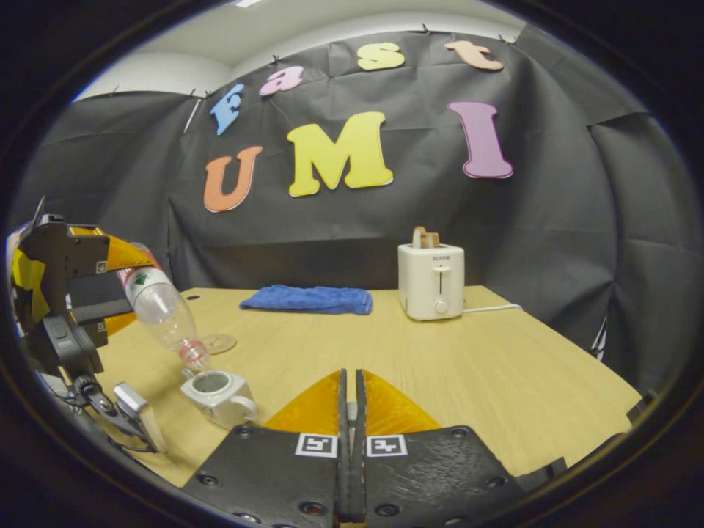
**Tell me how far into the scene the surface at (284,359) sits, measured from the camera.
1) 52.0 centimeters 2) 33.4 centimeters 3) 125.7 centimeters 4) 80.8 centimeters**
2

**Which one is closer up, the surface at (466,167) or the surface at (182,133)?
1) the surface at (182,133) 2) the surface at (466,167)**
2

**Compare the depth of the surface at (424,100) and the surface at (183,227); which is closer to the camera?
1) the surface at (424,100) 2) the surface at (183,227)**
1

